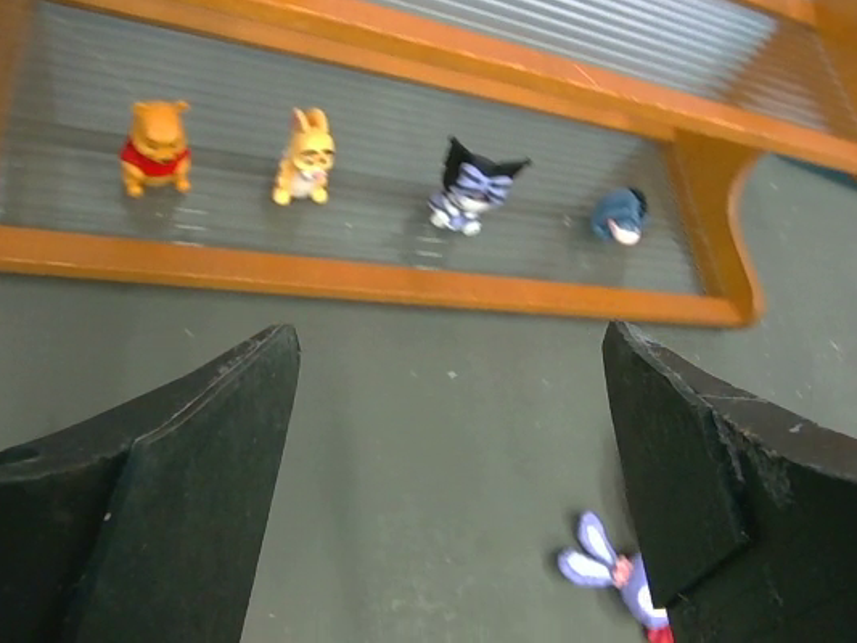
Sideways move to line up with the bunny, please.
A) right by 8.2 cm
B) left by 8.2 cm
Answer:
A
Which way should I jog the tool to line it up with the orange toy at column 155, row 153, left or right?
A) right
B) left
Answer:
B
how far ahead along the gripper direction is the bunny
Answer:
0.6 cm
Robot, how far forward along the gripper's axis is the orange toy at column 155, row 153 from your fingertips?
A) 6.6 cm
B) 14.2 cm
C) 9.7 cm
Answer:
B
